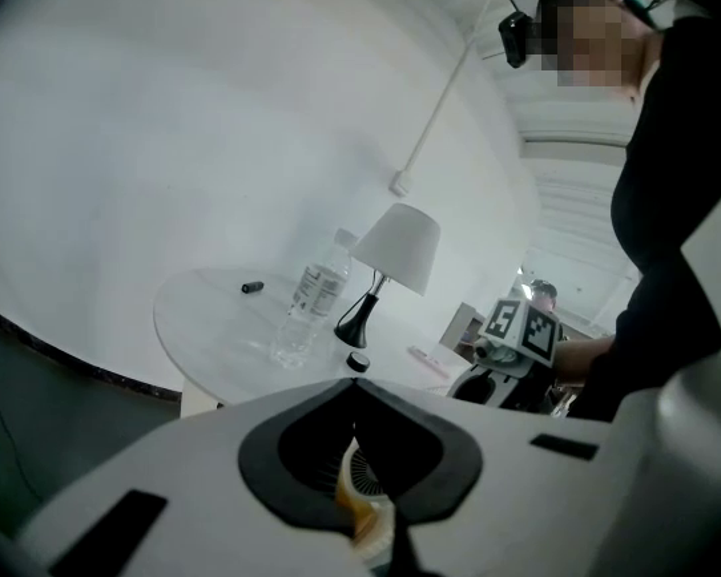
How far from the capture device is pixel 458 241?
1.19 m

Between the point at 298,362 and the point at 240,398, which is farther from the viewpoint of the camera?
the point at 298,362

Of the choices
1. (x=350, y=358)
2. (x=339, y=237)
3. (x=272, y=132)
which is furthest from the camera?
(x=272, y=132)

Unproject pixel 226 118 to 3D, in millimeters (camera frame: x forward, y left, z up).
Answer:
(446, 427, 547)

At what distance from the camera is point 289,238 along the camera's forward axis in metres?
0.70

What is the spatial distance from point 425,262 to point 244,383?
16.34 inches

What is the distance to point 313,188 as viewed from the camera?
2.219 feet

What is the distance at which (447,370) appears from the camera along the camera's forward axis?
0.65 metres

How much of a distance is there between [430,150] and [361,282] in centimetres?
74.9

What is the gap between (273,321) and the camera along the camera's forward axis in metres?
0.41

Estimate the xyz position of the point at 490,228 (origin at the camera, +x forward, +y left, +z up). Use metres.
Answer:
(1.345, -0.989, 0.455)

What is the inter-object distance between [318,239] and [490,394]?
0.71 meters

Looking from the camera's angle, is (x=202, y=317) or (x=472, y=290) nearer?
(x=202, y=317)

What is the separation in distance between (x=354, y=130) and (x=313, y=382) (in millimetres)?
851

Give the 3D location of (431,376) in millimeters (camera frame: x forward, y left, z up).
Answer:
(558, -213, -265)

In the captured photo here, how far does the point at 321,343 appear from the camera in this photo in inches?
17.21

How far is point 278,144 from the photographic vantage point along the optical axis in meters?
0.56

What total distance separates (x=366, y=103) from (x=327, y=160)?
31.2 cm

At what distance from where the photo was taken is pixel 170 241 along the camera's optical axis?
49.6cm

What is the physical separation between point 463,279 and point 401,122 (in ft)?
3.57

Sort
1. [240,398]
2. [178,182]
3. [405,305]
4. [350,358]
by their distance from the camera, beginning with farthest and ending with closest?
[405,305] > [178,182] > [350,358] > [240,398]

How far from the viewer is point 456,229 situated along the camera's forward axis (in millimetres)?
1144

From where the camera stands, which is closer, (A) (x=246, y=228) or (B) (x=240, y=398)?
(B) (x=240, y=398)
